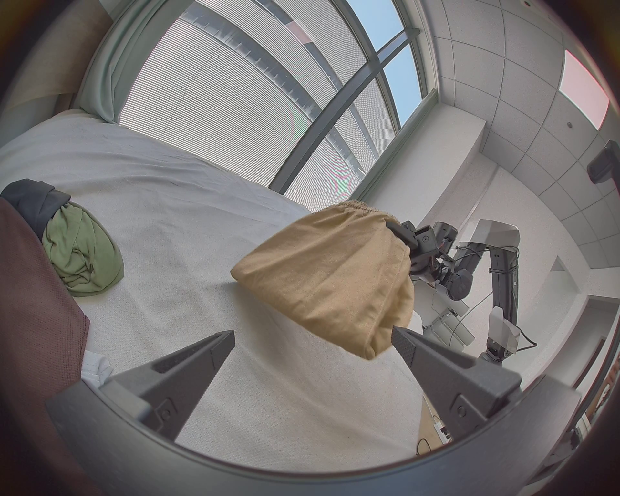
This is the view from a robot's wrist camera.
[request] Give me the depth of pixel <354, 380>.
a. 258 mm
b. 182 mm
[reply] a.
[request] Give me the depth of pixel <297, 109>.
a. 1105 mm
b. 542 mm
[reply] a.
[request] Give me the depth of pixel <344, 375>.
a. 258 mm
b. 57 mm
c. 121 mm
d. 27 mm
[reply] a.
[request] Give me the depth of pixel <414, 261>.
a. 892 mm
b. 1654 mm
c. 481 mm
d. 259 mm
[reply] d.
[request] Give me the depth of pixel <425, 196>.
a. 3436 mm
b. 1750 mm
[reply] b.
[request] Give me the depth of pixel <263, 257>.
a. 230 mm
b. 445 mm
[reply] a.
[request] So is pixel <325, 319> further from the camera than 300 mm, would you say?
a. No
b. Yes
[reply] a.
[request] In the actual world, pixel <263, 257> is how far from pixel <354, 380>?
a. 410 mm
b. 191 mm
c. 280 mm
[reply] c.
